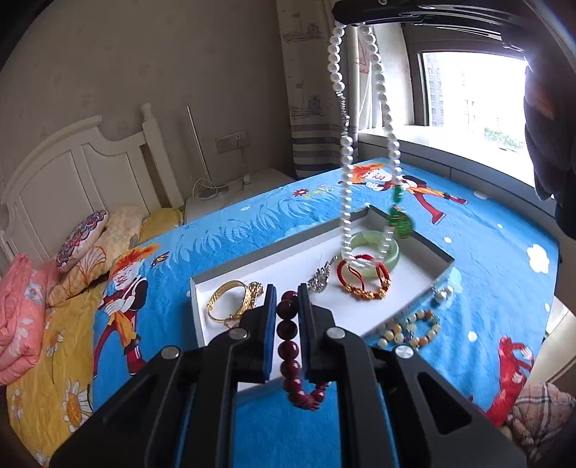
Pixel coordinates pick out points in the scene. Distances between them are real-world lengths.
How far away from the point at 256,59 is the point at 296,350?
1.263 metres

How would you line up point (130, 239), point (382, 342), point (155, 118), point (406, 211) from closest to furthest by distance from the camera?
point (382, 342)
point (406, 211)
point (130, 239)
point (155, 118)

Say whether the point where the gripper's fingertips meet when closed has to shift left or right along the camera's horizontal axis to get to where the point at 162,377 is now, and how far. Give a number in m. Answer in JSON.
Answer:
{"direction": "left", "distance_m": 0.038}

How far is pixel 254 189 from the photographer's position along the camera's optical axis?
0.964m

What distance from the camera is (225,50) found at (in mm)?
795

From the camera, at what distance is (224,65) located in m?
0.839

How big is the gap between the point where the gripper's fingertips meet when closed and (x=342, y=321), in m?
0.114

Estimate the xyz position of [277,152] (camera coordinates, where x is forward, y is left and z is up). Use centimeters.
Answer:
(118.5, 5.4, 47.6)

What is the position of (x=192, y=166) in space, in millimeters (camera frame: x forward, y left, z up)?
(1026, 484, 363)

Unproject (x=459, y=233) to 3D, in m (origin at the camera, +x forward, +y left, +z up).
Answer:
(0.282, -0.280, 0.006)

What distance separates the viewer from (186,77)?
797mm

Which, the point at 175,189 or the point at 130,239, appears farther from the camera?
the point at 175,189

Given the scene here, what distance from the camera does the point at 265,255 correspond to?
29.8 centimetres

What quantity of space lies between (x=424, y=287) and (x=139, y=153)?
1181mm

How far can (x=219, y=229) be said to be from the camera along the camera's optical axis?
0.417 m

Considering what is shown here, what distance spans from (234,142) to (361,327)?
3.600 ft

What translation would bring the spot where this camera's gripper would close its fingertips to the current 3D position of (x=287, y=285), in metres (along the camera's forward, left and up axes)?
(0.138, 0.000, -0.024)

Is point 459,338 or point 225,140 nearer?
point 459,338

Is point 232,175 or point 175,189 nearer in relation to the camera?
point 175,189

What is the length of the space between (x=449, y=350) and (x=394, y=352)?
168 mm

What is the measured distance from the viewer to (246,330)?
0.078 m

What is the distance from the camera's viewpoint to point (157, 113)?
32.56 inches

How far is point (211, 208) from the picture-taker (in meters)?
0.882

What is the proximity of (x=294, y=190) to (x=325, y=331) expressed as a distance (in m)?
0.449

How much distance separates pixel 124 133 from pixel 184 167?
0.390 metres

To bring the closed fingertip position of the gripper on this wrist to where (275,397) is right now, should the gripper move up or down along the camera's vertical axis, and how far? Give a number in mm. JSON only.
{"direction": "down", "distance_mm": 107}

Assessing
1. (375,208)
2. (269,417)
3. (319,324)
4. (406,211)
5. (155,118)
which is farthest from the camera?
(155,118)
